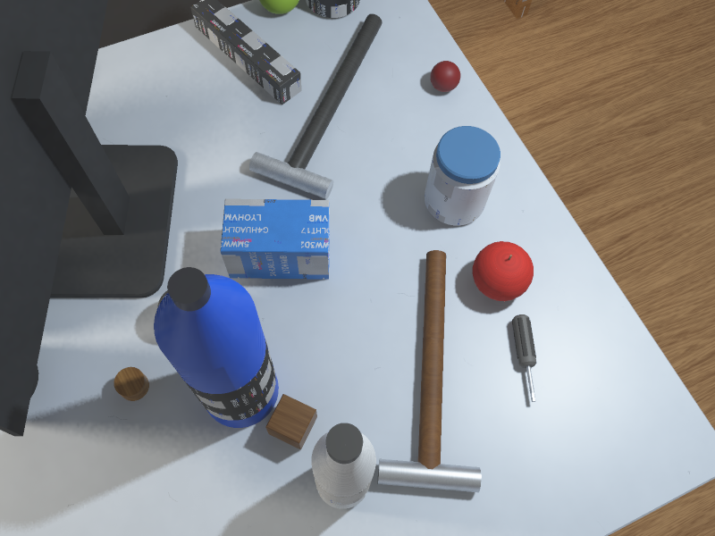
camera-nearest of the box seen at (x=247, y=50) and the cylinder seen at (x=131, y=383): The cylinder.
the hammer seen at (x=319, y=122) distance to camera: 37 inches.
the jar seen at (x=462, y=175) camera depth: 31 inches.
camera-to-surface at (x=467, y=46) distance: 88 inches.
farthest of the surface at (x=105, y=281) and the surface at (x=582, y=213): The surface at (x=582, y=213).
nearer of the surface at (x=241, y=421) and the surface at (x=157, y=51): The surface at (x=241, y=421).
range to the surface at (x=373, y=280): 34 inches.
camera range to the surface at (x=125, y=372): 31 inches.
